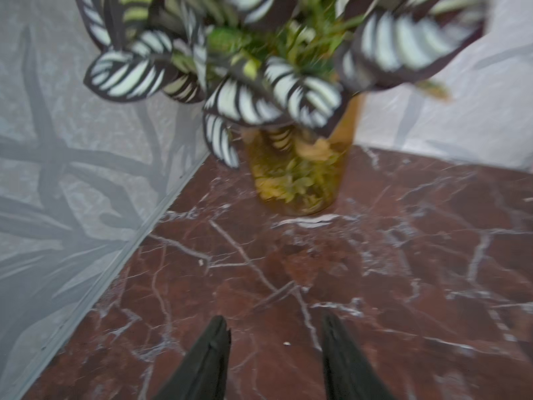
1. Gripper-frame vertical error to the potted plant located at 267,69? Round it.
Shift 0.09 m up.
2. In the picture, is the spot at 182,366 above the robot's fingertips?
No.
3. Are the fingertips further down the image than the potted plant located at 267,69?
Yes.
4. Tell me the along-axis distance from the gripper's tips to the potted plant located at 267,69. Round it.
The potted plant located at 267,69: 0.10 m.
